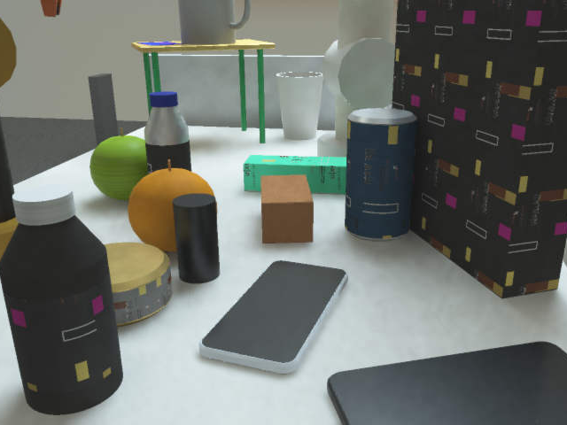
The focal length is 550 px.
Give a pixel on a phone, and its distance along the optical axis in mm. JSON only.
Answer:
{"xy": [275, 317], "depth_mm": 397}

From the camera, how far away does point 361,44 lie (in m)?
0.726

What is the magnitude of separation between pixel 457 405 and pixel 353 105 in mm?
514

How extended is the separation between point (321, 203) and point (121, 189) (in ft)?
0.761

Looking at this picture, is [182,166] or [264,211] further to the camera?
[182,166]

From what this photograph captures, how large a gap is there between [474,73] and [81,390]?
0.362 m

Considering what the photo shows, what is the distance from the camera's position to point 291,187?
574 millimetres

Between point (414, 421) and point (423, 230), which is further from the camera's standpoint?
point (423, 230)

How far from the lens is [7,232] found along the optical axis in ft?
1.631

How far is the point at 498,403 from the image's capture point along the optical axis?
12.09 inches

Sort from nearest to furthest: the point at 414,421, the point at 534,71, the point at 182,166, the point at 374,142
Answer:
the point at 414,421, the point at 534,71, the point at 374,142, the point at 182,166

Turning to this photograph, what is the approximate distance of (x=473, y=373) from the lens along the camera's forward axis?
333 mm

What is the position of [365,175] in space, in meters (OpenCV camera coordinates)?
(0.078, -0.035, 0.522)

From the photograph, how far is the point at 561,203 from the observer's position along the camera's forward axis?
0.417 meters

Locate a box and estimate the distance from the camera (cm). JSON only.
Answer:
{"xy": [286, 209], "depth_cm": 53.2}

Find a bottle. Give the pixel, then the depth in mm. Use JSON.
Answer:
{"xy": [59, 305], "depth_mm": 295}

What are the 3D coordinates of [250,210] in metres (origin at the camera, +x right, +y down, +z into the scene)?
(-0.038, -0.003, 0.635)

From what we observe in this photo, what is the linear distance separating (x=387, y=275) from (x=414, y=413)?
18.3 centimetres

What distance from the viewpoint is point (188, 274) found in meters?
0.464

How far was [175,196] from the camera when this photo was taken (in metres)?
0.489
